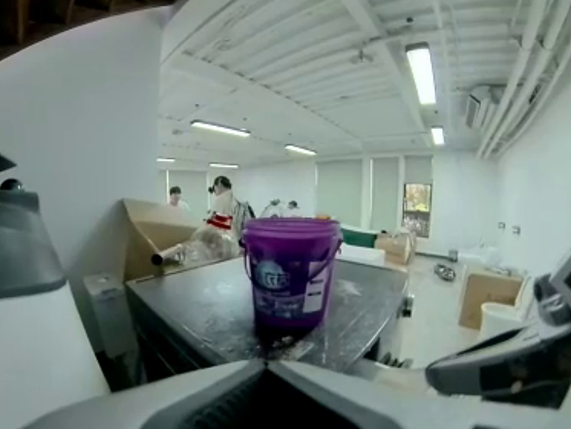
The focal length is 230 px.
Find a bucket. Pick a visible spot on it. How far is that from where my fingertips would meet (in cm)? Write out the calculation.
Where the fingertips would meet: pixel (281, 353), depth ≈ 11.0 cm
Bucket: pixel (288, 276), depth ≈ 32.6 cm
Forward = object depth - fingertip depth = 32.6 - 11.0 = 21.6 cm
Right of the fingertips ≈ 2.5 cm
Down from the fingertips ≈ -1.1 cm
Distance = √(forward² + right² + down²) = √(21.6² + 2.5² + (-1.1)²) = 21.8 cm
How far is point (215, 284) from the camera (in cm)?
54.5
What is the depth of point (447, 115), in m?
2.62
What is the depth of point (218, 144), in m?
5.20
